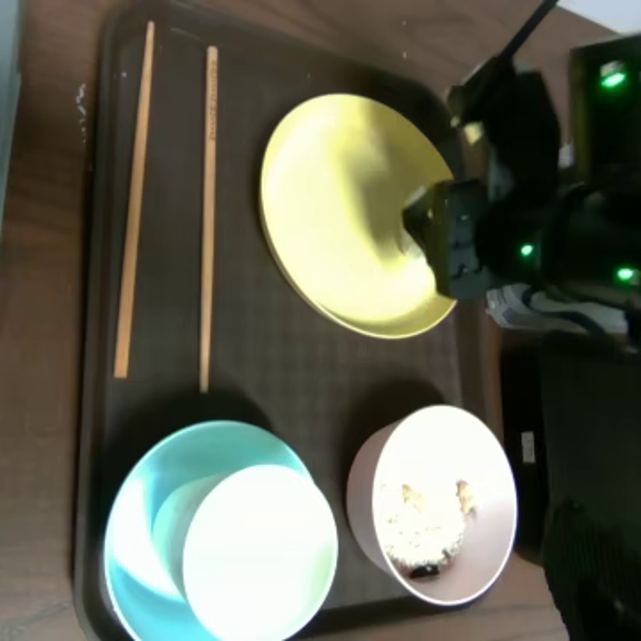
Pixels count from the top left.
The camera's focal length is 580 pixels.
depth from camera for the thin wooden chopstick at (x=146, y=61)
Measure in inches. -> The camera is 14.9 inches from the thin wooden chopstick at (x=146, y=61).
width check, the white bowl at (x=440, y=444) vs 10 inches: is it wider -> No
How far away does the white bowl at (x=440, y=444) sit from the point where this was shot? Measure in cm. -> It's about 40.2 centimeters away.
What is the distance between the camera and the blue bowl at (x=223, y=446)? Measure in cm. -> 30.2 centimeters.
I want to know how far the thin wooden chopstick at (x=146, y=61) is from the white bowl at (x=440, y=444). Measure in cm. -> It's about 32.6 centimeters.
